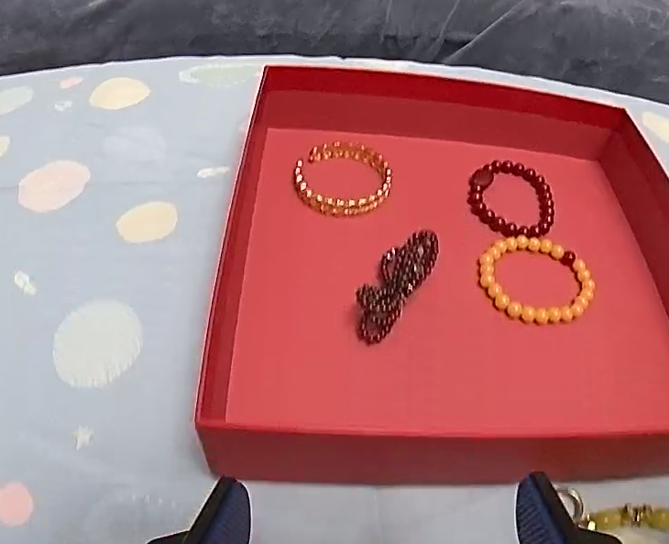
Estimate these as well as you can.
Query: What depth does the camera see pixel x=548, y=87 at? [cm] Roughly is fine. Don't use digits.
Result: Forty-five centimetres.
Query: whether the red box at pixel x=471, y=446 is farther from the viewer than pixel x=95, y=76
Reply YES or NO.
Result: NO.
